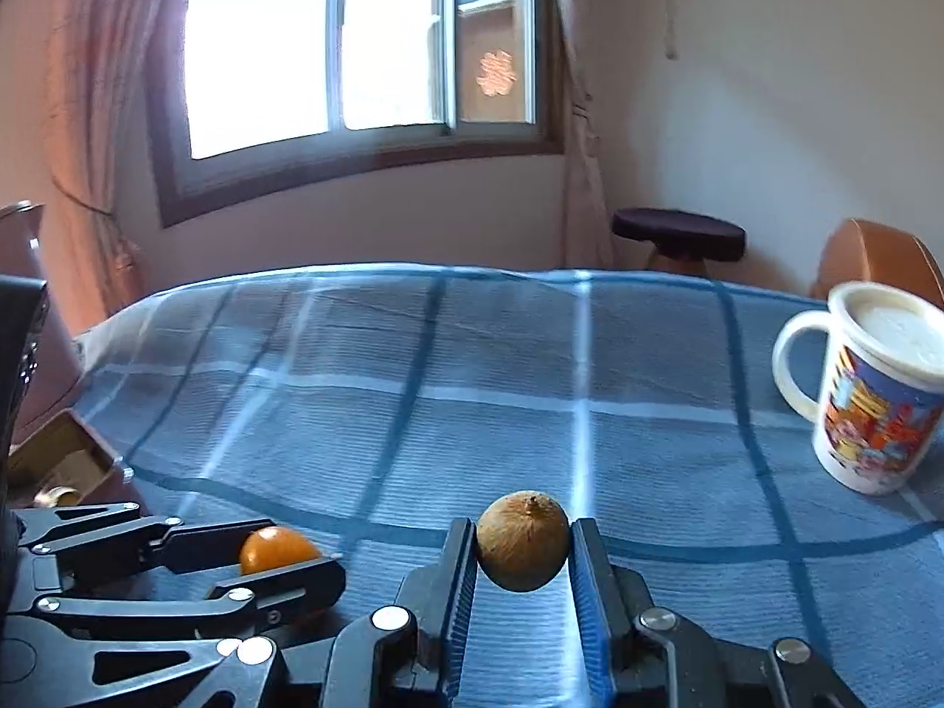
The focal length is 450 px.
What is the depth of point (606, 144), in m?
2.079
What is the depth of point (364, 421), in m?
0.256
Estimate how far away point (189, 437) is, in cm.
24.4
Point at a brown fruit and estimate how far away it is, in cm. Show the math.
Position in the image: (523, 533)
Edges: (523, 491), (523, 591)
Size in pixels = 591 − 491 = 100 px
Actual size ≈ 2.5 cm
Depth = focal length × actual size ÷ size in pixels = 450 × 2.5 ÷ 100 = 11.2 cm
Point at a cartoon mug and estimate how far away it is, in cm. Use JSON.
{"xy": [900, 357], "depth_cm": 15.2}
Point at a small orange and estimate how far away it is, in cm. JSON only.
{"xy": [273, 546], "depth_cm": 14.8}
